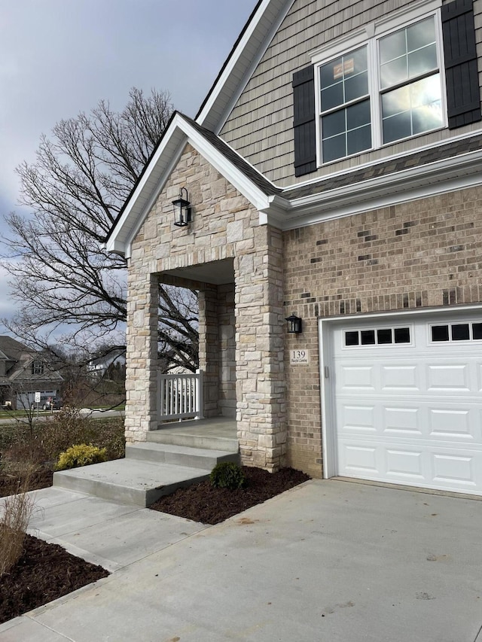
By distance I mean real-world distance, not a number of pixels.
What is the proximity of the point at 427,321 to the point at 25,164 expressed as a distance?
589 inches

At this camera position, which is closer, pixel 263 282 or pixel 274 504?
pixel 274 504

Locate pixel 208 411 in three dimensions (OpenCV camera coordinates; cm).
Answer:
(-69, 190, 956)

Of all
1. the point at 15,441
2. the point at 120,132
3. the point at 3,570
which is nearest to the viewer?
the point at 3,570

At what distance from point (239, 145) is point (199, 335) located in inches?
155

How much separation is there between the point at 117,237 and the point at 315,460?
5231 millimetres

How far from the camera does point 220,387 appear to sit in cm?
988

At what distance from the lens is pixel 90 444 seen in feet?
29.2

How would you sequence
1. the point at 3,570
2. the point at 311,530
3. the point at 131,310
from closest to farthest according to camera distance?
the point at 3,570 < the point at 311,530 < the point at 131,310

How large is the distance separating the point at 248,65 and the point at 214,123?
1.12m

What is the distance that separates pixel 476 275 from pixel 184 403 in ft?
18.6

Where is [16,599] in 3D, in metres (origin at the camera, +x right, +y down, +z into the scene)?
(-1.57, 1.95, 3.19)

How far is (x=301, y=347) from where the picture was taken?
6.52m

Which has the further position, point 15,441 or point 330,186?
point 15,441

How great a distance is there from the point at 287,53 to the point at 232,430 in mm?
6353

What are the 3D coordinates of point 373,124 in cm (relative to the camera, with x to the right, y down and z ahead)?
(190, -282, 654)

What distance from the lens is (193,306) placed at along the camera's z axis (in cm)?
1603

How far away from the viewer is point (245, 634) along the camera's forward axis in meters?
2.73

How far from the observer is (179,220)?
7.63 metres

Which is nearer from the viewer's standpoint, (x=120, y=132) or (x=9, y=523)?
(x=9, y=523)

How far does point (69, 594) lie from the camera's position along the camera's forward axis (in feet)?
10.9

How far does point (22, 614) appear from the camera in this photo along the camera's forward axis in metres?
3.06

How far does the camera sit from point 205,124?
8266 mm
